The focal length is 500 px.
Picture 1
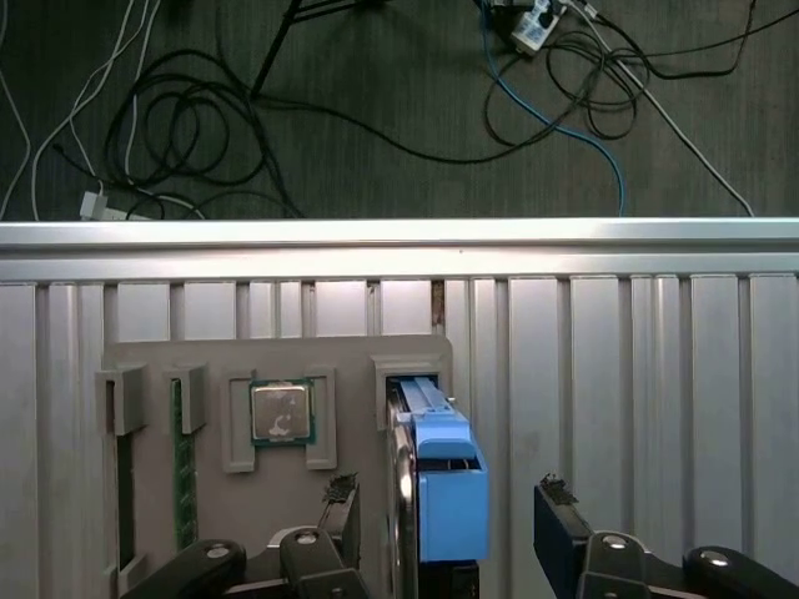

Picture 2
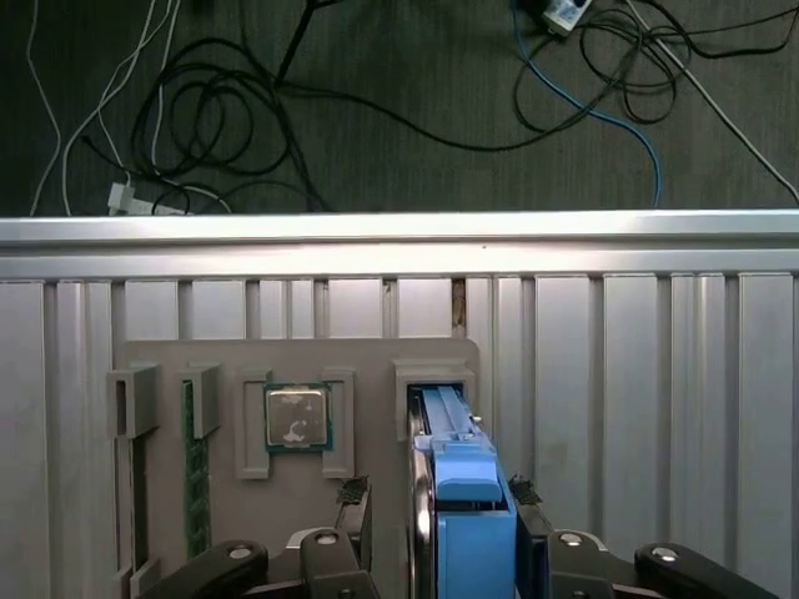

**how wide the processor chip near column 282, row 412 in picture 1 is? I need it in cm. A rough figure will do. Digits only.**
3

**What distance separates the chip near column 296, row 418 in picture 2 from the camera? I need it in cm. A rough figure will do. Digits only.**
27

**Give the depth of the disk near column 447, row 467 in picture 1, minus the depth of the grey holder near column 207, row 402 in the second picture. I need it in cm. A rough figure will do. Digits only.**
-12

